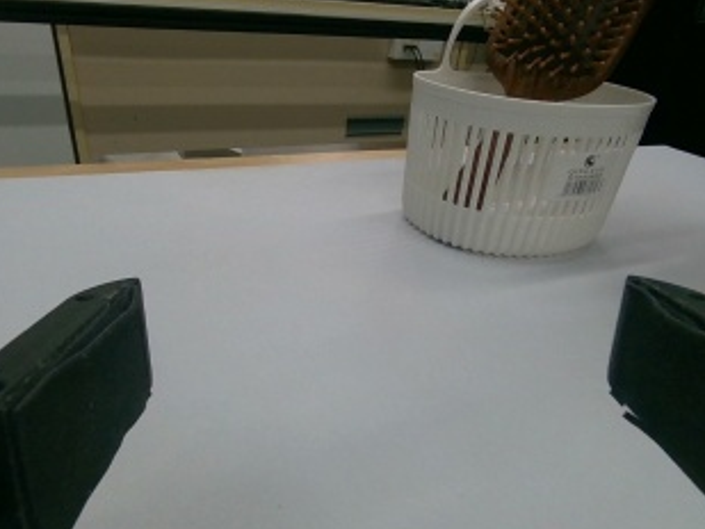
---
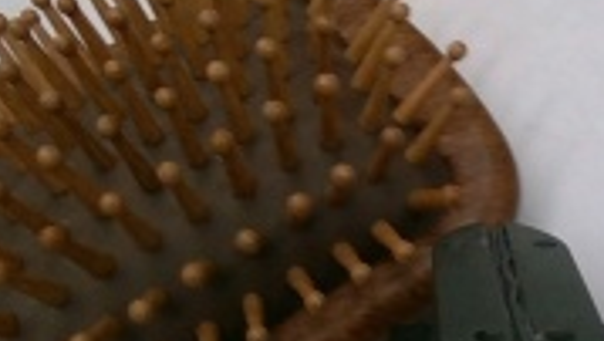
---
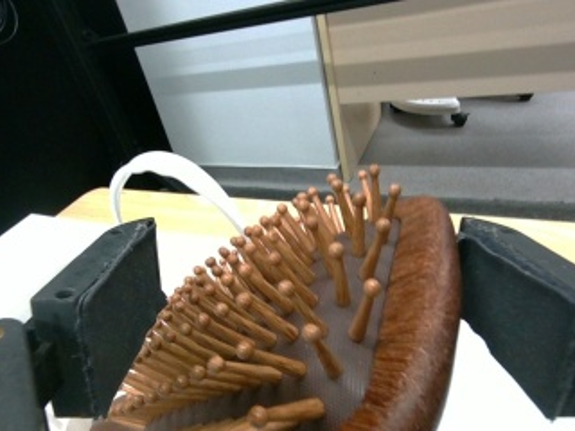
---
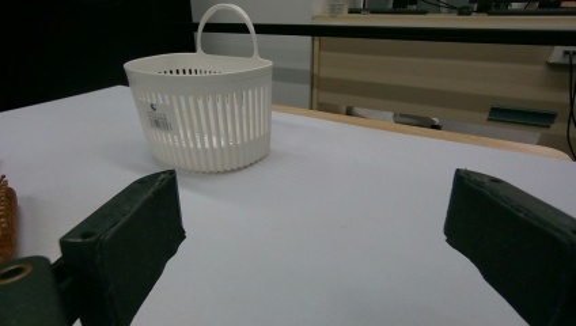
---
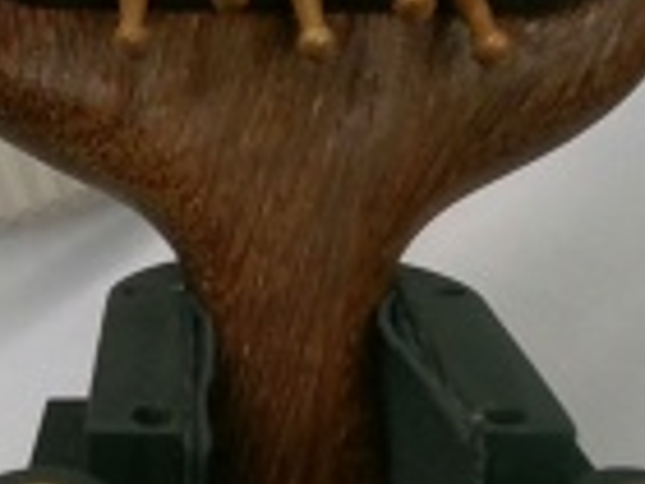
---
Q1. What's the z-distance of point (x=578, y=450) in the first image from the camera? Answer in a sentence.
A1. From where the picture was taken, point (x=578, y=450) in the first image is about 193 mm away.

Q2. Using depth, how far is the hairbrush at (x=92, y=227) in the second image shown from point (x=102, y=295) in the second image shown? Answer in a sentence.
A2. distance from the hairbrush at (x=92, y=227) in the second image shown to point (x=102, y=295) in the second image shown is roughly 12 mm

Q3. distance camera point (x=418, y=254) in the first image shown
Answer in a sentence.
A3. The camera sees point (x=418, y=254) in the first image shown at a depth of 329 mm.

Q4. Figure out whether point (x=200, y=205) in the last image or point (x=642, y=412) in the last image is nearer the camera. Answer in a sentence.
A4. Of point (x=642, y=412) in the last image and point (x=200, y=205) in the last image, the lower depth value goes to point (x=200, y=205) in the last image.

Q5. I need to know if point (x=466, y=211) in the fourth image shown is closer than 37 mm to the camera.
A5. No

